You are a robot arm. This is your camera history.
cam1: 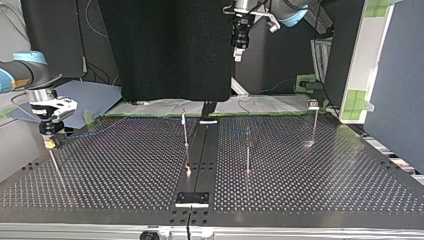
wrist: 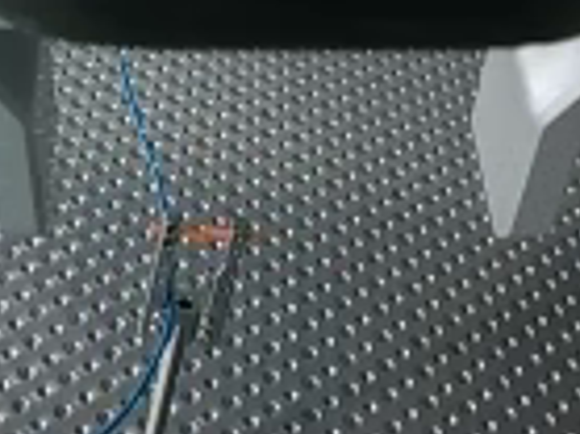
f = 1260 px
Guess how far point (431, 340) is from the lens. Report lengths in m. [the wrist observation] ~0.68 meters
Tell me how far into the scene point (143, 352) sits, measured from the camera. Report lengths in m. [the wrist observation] ~0.63 meters
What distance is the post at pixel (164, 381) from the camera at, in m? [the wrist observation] ~0.52 meters
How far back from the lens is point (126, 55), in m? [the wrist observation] ~0.82 meters
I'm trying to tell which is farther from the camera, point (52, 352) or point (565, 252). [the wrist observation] Point (565, 252)
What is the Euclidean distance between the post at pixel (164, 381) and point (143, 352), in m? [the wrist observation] ~0.12 meters
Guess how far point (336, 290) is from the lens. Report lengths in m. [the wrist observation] ~0.70 meters
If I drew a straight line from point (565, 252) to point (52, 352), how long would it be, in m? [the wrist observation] ~0.32 meters
